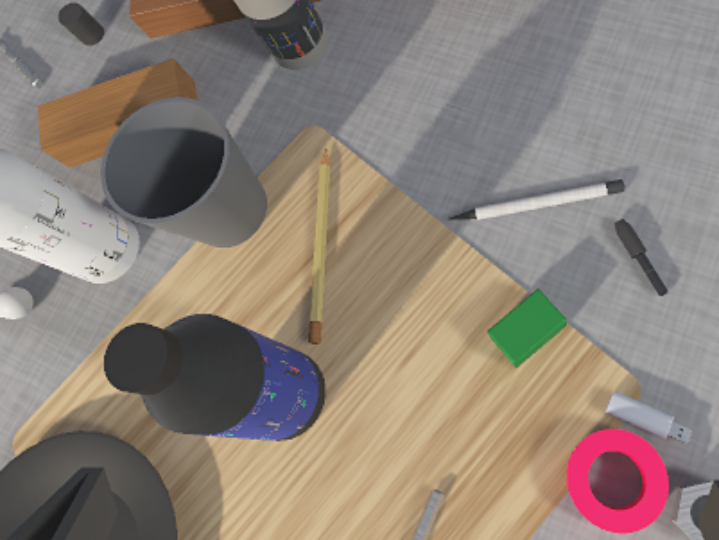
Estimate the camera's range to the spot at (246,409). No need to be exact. Approximately 14 in
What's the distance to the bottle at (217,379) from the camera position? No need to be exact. Approximately 13 in
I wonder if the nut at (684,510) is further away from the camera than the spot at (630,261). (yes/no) No
